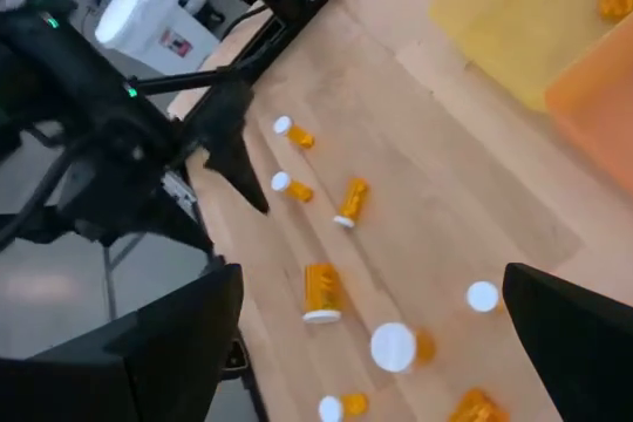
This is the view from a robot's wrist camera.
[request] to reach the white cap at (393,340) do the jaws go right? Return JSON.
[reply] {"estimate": true}
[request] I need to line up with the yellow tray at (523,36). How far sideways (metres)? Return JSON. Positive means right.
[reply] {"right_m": 0.206}
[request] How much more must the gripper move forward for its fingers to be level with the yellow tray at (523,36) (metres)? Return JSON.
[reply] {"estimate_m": 0.382}
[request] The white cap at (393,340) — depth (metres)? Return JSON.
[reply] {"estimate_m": 0.356}
